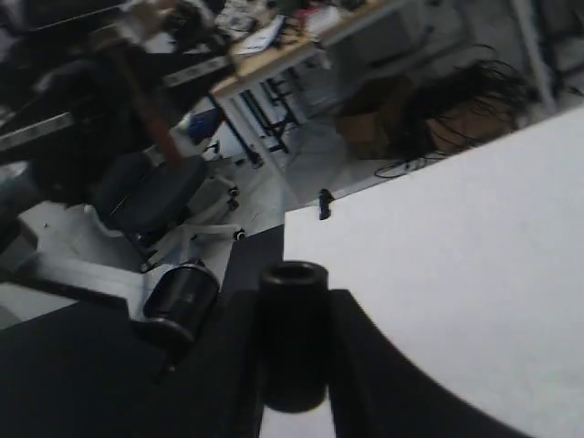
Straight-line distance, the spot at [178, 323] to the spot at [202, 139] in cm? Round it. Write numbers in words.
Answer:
two hundred nineteen centimetres
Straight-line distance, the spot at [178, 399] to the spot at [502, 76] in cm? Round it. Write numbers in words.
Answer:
two hundred ten centimetres
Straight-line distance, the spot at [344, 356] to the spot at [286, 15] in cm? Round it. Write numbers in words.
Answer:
two hundred eight centimetres
